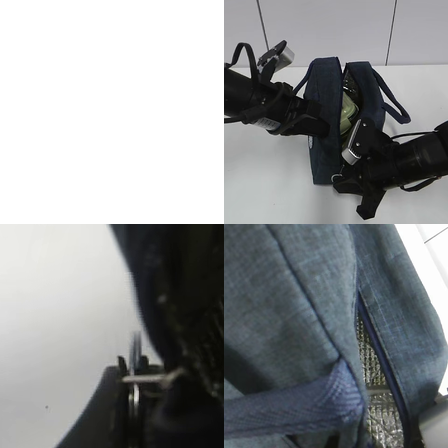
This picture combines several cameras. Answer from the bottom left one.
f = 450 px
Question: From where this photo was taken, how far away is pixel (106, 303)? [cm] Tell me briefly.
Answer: Measured from the camera, pixel (106, 303) is 18.6 cm away.

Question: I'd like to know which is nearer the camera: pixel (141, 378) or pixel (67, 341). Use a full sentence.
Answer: For pixel (141, 378) versus pixel (67, 341), closer to the camera is pixel (141, 378).

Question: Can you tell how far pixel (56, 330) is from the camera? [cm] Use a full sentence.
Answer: The distance between the camera and pixel (56, 330) comes out to 18.7 cm.

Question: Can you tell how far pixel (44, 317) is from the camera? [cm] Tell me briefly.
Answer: The z-distance from the camera to pixel (44, 317) is 19.0 cm.

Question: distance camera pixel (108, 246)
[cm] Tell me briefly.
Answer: Along the camera's viewing axis, pixel (108, 246) is 19.5 cm out.

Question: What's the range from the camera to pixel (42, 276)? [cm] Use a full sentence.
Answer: From the viewpoint of this photo, pixel (42, 276) is 19.7 cm away.

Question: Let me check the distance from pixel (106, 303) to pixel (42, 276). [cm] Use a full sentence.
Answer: A straight line from pixel (106, 303) to pixel (42, 276) would be 3.2 cm long.

